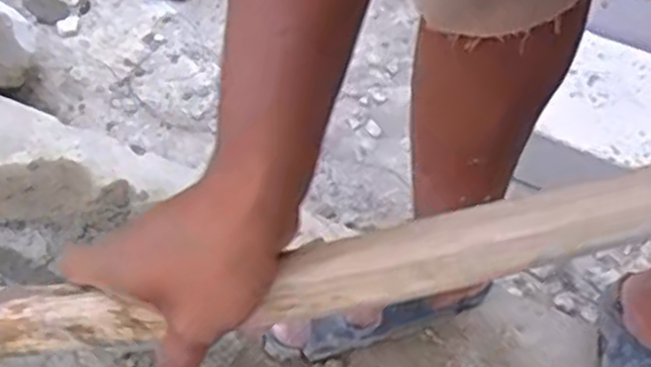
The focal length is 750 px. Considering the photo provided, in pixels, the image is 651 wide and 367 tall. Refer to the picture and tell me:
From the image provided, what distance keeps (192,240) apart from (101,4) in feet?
3.308

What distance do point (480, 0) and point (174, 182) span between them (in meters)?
0.434

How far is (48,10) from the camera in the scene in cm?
118.1

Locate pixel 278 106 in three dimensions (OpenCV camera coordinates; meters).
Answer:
(-0.021, -0.033, 0.325)

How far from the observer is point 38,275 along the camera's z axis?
77.9 centimetres

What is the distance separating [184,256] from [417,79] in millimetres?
362

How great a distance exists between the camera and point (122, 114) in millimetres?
1061

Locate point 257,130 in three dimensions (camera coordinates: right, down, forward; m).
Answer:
(-0.030, -0.022, 0.322)

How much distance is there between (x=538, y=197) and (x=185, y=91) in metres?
0.825

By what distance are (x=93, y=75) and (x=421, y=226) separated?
859 millimetres

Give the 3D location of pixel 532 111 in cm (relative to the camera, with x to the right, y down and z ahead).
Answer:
(15.8, -5.6, 65.7)

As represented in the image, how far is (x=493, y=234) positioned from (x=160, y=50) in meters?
0.911

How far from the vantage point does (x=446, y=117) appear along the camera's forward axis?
2.120 feet

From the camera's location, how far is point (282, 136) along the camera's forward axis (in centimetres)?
32.8

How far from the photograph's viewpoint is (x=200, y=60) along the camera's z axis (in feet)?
3.833

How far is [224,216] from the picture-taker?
0.326 m

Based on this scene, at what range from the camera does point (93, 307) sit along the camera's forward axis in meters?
0.363

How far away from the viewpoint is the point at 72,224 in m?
0.794
